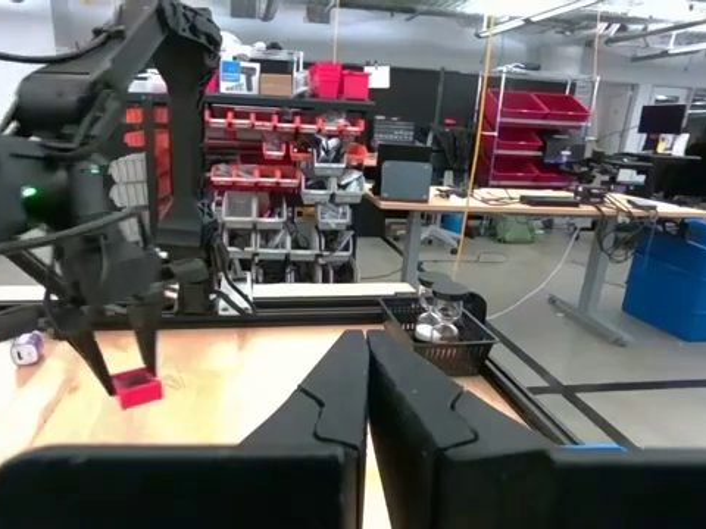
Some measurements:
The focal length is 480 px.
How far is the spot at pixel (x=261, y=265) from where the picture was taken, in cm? It's about 236.3 cm away.
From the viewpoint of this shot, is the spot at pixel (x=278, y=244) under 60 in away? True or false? False.
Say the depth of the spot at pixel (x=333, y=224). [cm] It's roughly 235.1 cm from the lens.
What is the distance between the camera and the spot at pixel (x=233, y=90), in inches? Roughly 84.6 in from the viewpoint.
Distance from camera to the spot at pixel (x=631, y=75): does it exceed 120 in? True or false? True.
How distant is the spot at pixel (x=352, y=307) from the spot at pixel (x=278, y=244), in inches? The distance is about 64.7 in.
